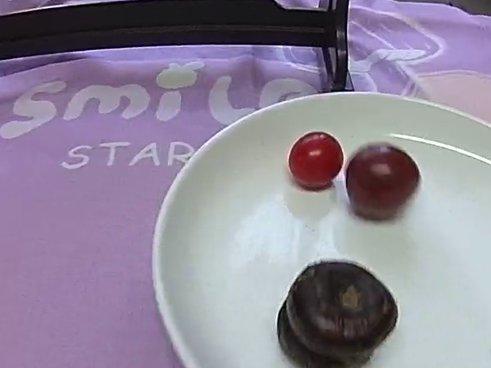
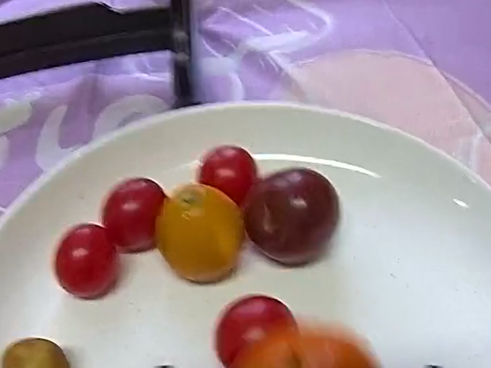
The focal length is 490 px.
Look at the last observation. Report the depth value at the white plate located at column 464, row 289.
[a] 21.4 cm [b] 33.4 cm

[a]

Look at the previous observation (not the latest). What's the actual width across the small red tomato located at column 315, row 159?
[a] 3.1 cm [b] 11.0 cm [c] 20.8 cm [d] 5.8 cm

[a]

